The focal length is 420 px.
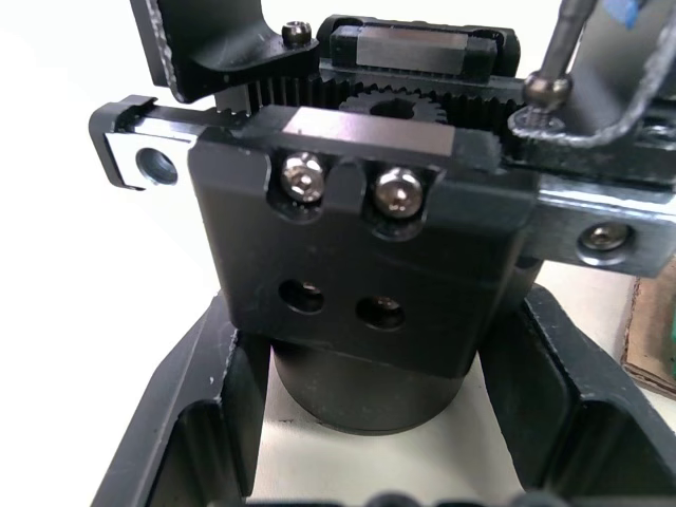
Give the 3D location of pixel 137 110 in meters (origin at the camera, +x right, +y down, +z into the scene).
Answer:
(-0.031, -0.022, 0.063)

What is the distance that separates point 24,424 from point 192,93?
0.263 ft

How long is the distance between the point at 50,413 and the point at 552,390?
0.100 meters

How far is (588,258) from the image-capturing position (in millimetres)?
52

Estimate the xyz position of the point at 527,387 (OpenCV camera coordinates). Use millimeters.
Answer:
(31, 22, 64)

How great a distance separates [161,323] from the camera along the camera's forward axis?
102 mm

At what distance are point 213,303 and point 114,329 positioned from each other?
4.4 centimetres

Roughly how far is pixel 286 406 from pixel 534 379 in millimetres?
53

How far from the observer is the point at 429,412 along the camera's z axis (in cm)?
8.5

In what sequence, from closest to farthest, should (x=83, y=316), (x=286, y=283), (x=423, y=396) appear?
(x=286, y=283) < (x=423, y=396) < (x=83, y=316)

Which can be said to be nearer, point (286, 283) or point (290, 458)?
point (286, 283)

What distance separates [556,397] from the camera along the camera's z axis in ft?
0.191

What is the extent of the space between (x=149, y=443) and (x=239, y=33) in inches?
2.45

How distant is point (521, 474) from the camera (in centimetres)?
6.7

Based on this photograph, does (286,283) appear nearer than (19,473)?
Yes

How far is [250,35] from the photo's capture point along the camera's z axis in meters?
0.067

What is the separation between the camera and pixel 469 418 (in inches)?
3.48

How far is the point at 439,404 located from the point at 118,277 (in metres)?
0.090

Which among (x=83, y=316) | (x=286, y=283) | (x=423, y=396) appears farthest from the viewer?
(x=83, y=316)

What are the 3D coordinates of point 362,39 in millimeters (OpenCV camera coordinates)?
(5, -37, 70)

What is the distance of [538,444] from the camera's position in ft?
0.204

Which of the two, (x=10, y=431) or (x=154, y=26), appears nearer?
(x=154, y=26)

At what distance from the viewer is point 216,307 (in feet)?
0.240
